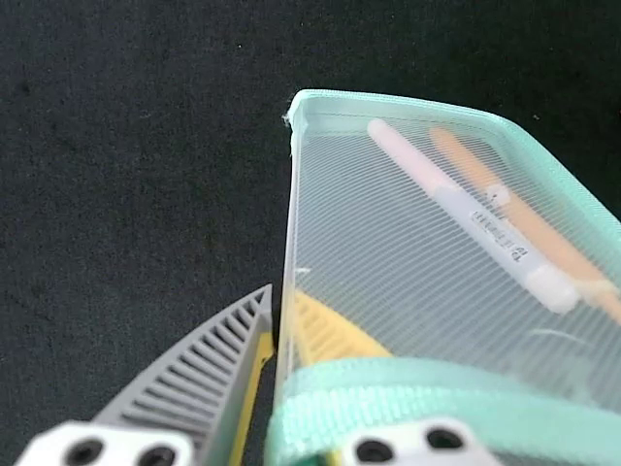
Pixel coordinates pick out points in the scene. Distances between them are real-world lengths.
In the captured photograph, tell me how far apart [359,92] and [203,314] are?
0.154 meters

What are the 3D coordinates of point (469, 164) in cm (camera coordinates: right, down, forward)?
(8.5, -3.1, 22.1)

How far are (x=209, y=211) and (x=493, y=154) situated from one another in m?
0.154

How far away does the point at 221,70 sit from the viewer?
234 mm

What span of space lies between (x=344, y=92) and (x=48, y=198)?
0.174 m

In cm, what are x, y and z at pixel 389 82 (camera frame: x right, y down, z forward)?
(4.8, -7.7, 23.5)

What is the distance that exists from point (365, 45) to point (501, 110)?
8.0 cm

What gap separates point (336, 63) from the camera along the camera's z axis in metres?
0.232

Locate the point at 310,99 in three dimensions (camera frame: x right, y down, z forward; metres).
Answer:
(0.006, -0.067, 0.232)

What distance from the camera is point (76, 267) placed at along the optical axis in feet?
0.839

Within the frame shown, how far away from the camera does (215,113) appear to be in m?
0.239

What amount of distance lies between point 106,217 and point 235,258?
75 millimetres

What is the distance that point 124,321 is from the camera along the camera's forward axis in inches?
10.37

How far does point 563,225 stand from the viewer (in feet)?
0.668

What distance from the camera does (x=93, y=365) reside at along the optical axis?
0.268 m

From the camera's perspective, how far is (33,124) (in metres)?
0.242

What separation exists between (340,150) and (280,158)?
0.034 meters

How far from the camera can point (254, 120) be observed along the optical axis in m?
0.238
